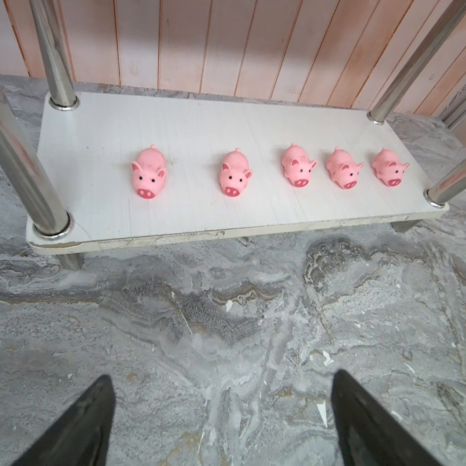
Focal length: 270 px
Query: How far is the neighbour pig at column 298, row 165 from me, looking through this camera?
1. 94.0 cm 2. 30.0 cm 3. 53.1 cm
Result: 2. 30.0 cm
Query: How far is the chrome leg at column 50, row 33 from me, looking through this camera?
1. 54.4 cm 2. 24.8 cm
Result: 2. 24.8 cm
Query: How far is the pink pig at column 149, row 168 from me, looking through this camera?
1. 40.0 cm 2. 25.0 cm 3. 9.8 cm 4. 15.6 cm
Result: 2. 25.0 cm
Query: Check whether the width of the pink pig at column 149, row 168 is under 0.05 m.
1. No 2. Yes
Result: 2. Yes
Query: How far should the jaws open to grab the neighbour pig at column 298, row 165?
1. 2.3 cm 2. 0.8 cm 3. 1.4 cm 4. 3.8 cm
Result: 4. 3.8 cm
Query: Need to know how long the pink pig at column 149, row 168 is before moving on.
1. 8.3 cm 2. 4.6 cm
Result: 2. 4.6 cm
